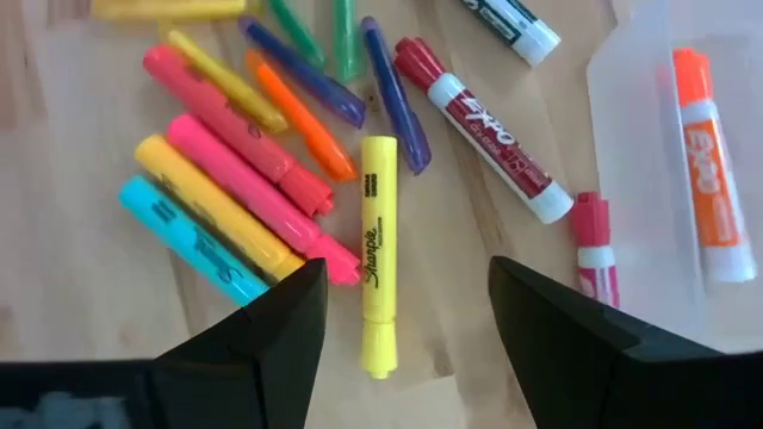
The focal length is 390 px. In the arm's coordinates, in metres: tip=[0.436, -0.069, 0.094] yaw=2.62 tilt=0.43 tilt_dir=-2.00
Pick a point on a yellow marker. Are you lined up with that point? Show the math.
Yellow marker: at (378, 253)
Spot straight below the gripper: (405, 259)
Offset right in the picture ≈ -0.014 m
Offset up in the picture ≈ 0.004 m
Picture right, in the arm's axes = (cos(yaw), sin(yaw)) = (cos(2.62), sin(2.62)) = (-0.867, 0.498)
Picture up, in the arm's axes = (-sin(yaw), cos(yaw)) = (-0.498, -0.867)
Move = offset right × picture right + offset up × picture up = -0.014 × (-0.867, 0.498) + 0.004 × (-0.498, -0.867) = (0.010, -0.010) m
Target = tip + move = (0.436, -0.069) + (0.010, -0.010) = (0.446, -0.079) m
Length of the move = √(0.010² + (-0.010)²) = 0.014 m
Lined up (within 0.02 m)? 0.014 < 0.02, so yes
